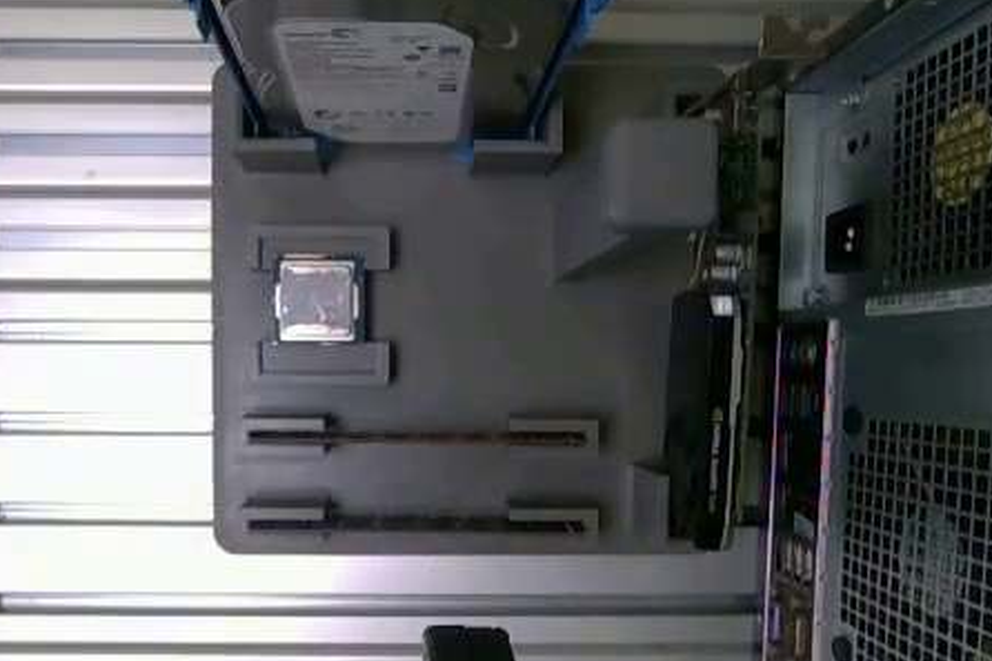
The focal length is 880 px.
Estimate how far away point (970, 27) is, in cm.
26.9
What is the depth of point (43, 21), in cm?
36.7
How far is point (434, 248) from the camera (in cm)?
36.5
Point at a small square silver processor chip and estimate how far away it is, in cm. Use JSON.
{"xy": [316, 288], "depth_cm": 35.4}
